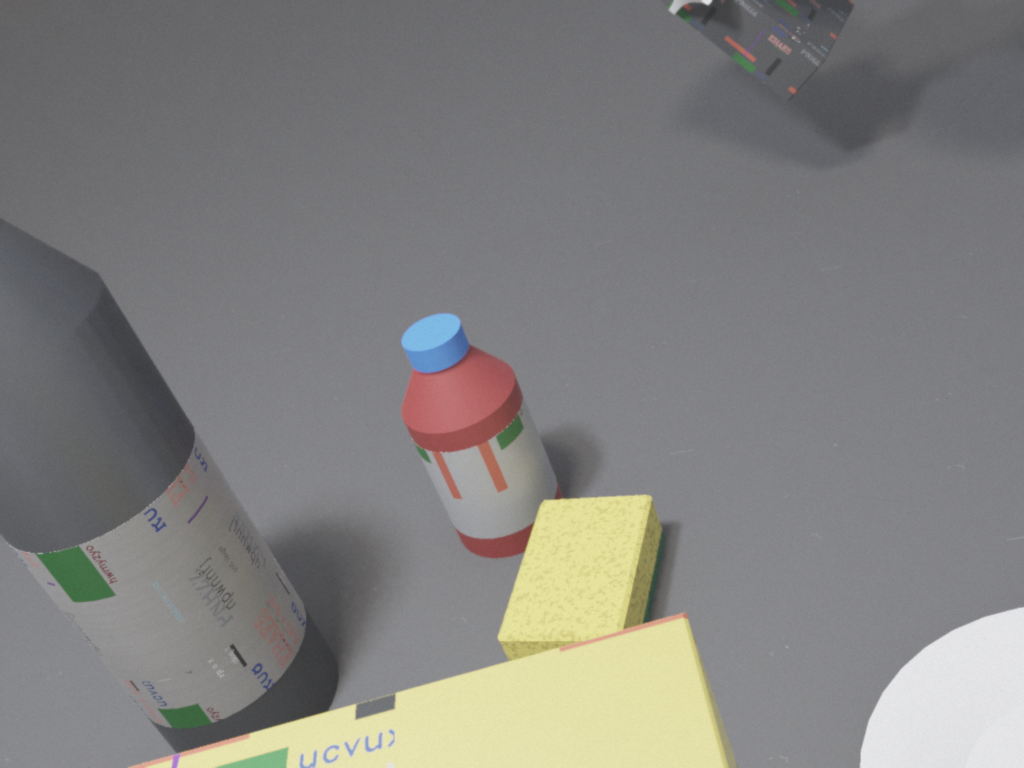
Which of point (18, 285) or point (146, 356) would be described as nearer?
point (18, 285)

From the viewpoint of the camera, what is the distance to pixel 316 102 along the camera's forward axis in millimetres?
1290

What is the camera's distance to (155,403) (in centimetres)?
45.0

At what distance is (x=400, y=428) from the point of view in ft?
2.344

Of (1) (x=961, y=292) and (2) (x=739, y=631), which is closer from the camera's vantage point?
(2) (x=739, y=631)

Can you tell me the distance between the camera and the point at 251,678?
1.648ft

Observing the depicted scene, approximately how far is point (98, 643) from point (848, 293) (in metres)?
0.459

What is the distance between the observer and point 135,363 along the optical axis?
443mm

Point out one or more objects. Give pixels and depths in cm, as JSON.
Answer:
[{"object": "sponge", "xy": [584, 573], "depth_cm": 51.8}]

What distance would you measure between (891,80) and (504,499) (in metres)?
0.527

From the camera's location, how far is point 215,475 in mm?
486

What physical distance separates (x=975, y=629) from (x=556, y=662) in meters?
0.265

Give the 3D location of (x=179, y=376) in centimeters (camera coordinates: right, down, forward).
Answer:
(-25.6, -0.6, 86.5)

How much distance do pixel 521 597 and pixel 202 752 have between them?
0.267m

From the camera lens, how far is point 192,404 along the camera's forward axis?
0.824 metres

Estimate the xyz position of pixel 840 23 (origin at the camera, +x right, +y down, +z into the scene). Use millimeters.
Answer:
(215, -236, 736)

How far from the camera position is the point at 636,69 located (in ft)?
3.493

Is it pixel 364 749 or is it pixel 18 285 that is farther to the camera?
pixel 18 285
